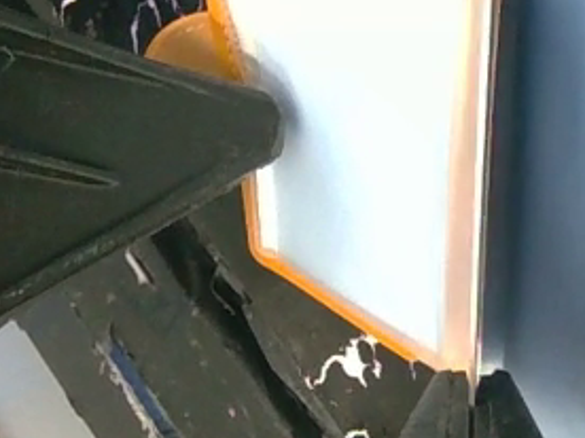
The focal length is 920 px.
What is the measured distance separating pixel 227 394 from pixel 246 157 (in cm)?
12.0

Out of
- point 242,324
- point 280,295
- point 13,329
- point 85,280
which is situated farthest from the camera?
point 13,329

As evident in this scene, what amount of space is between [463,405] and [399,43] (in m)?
0.069

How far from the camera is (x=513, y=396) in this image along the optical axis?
0.401 ft

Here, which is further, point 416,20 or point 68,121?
point 68,121

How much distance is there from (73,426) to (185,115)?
240mm

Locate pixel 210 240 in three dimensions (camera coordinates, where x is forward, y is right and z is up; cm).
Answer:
(27.6, -2.2, -0.6)

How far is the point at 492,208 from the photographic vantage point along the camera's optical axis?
0.156 metres

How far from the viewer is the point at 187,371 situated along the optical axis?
0.988ft

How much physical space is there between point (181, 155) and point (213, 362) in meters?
0.118

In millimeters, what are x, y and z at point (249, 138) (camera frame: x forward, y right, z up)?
(188, -8, 16)

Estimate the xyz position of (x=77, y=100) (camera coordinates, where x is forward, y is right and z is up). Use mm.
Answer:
(179, -38, 21)

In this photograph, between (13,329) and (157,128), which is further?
(13,329)

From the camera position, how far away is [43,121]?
17.7cm

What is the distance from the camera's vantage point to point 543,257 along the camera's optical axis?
146mm

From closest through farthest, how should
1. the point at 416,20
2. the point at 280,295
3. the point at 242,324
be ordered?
the point at 416,20, the point at 280,295, the point at 242,324

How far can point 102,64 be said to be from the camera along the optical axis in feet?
0.590

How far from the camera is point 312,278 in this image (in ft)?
0.688

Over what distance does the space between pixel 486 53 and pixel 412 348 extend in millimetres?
72

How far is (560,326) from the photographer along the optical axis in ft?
0.480

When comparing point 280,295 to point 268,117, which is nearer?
point 268,117

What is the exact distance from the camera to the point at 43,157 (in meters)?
0.174

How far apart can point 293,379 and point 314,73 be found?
4.35 inches
